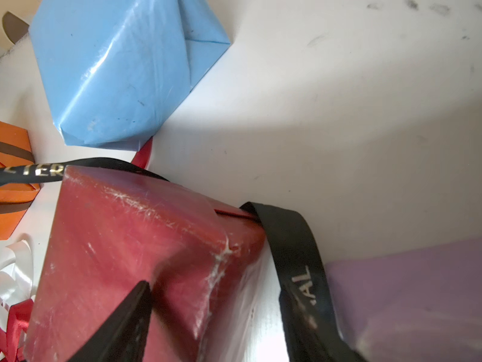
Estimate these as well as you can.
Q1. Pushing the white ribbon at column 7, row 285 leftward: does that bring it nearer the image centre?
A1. no

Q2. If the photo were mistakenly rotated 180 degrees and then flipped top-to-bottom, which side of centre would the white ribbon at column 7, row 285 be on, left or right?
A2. right

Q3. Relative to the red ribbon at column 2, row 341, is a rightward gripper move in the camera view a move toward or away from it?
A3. away from

